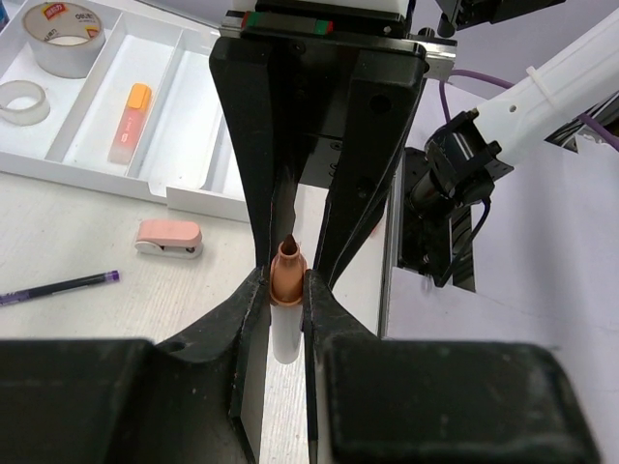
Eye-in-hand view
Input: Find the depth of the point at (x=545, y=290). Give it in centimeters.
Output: Roughly 52.6 cm.
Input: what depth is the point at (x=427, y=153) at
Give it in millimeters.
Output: 443 mm, roughly.
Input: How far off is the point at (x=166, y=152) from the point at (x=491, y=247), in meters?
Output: Around 0.456 m, point to point.
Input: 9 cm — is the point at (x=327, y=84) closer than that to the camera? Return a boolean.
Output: False
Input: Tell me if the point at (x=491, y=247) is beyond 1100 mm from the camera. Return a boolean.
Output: False
